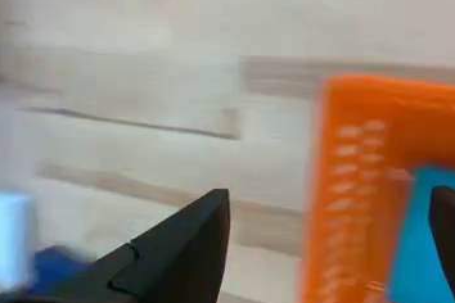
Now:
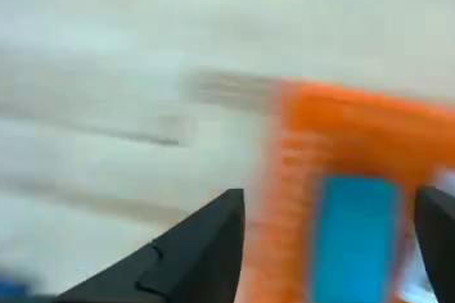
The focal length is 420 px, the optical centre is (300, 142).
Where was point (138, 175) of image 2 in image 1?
[199, 170]
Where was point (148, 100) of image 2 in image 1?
[203, 95]
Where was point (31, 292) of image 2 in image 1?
hidden
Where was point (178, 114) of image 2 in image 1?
[232, 108]
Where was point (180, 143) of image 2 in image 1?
[237, 137]
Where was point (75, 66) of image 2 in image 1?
[133, 65]
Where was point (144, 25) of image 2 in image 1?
[192, 17]
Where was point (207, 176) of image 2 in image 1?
[266, 170]
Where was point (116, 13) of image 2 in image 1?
[165, 8]
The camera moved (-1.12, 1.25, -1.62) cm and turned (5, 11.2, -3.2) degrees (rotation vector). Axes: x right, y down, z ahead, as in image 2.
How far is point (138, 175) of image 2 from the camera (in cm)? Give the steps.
In image 1: (199, 170)
Lens distortion: small
With the camera's turn undone = (199, 170) rotated by (-5, -11.2, 3.2) degrees = (103, 202)
Parallax in x = 103 - 138 = -35 px
Pixels from centre = 103 - 300 = -197 px
Depth = (focal length * move right - pixels from centre * move ahead) / parallax = (420 * (-1.12) - (-197) * (-1.62)) / (-35) = (-470.4 - 319.14) / (-35) = -789.54 / (-35) = 22.6 cm
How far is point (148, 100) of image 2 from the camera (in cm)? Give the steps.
In image 1: (203, 95)
Lens distortion: small
With the camera's turn undone = (203, 95) rotated by (-5, -11.2, 3.2) degrees = (114, 122)
Parallax in x = 114 - 148 = -34 px
Pixels from centre = 114 - 300 = -186 px
Depth = (focal length * move right - pixels from centre * move ahead) / parallax = (420 * (-1.12) - (-186) * (-1.62)) / (-34) = (-470.4 - 301.32) / (-34) = -771.72 / (-34) = 22.7 cm
